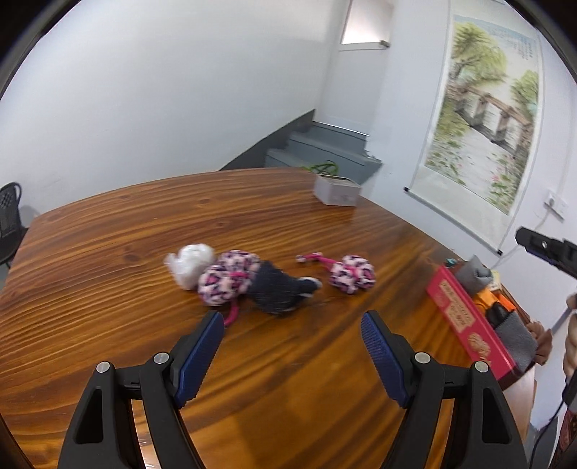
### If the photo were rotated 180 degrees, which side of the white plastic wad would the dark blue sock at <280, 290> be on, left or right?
left

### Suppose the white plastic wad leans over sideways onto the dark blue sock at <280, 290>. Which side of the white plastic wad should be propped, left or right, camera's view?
right

